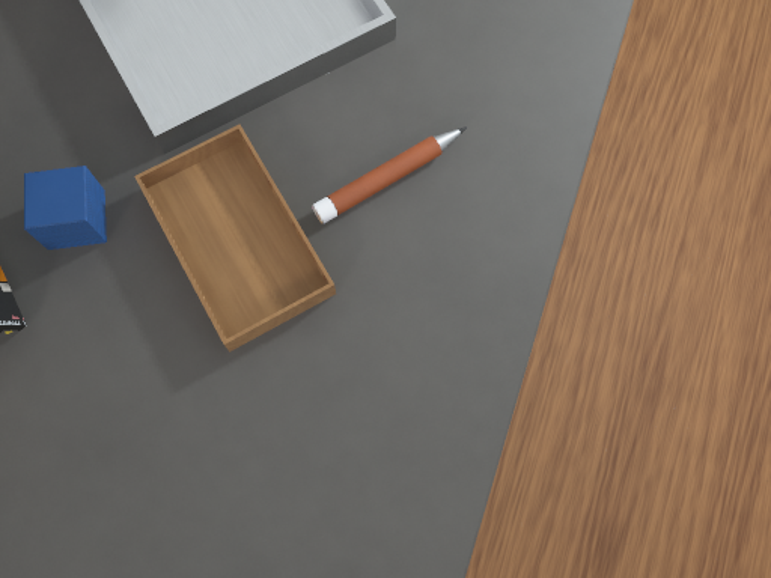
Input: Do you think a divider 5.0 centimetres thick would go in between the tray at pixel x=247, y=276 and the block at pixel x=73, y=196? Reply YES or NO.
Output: NO
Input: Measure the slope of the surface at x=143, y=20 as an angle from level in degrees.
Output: 0
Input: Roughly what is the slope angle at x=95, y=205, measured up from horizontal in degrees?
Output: 90
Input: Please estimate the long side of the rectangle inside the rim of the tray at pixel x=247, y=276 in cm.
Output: 15.7
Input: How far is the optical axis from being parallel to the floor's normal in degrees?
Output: 18
